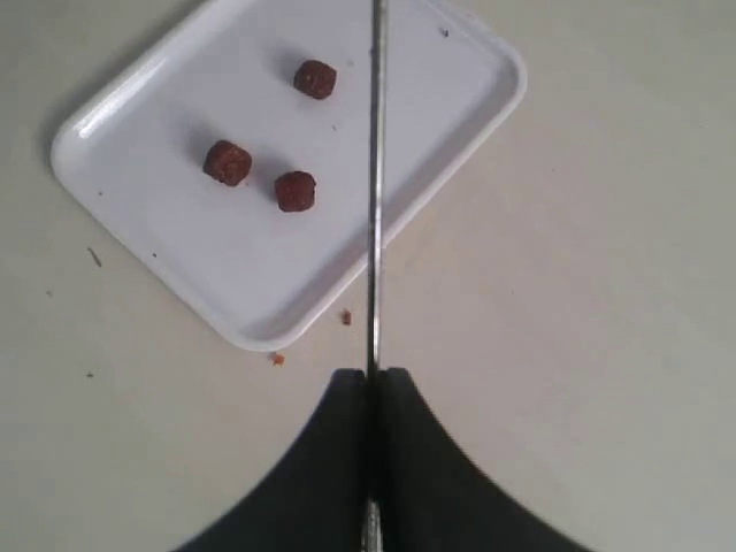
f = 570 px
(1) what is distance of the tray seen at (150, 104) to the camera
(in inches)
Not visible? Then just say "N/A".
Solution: I'd estimate 14.3 inches.
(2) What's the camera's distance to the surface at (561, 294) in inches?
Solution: Around 13.9 inches.
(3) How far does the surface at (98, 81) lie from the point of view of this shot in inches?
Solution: It's roughly 14.5 inches from the lens.
